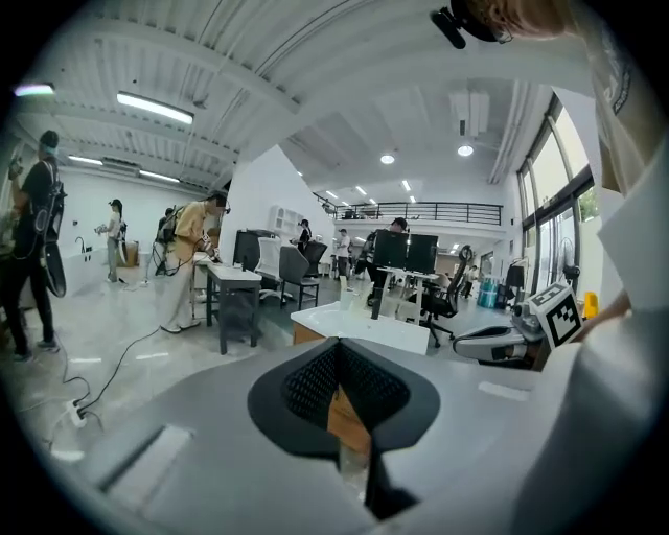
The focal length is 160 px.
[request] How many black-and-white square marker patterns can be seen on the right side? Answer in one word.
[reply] One
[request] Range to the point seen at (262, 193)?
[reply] 3.28 metres.
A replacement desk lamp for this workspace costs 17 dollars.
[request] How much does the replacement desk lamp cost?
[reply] 17 dollars
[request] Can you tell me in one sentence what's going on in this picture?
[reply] A fisheye view past a dark gripper shows a bright, white-walled workspace where several people stand or work among desks, chairs and monitors.
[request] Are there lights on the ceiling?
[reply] Yes, several are lit.
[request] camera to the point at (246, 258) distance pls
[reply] 1.63 metres.
